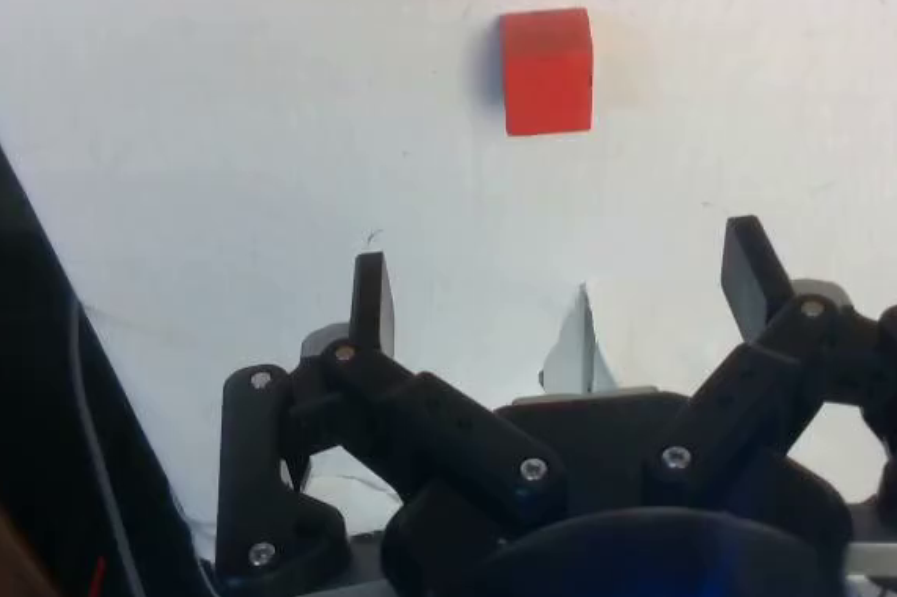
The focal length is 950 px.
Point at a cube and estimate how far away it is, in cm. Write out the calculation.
Position in the image: (547, 73)
Edges: (503, 75), (592, 69)
Span in pixels = sqrt((592 - 503)**2 + (75 - 69)**2) = 89 px
Real span ~ 4.8 cm
Depth = focal length * real span / span in pixels = 950 * 4.8 / 89 = 51.2 cm
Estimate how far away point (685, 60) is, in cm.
56.9
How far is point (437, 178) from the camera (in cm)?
63.4
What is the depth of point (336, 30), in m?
0.560
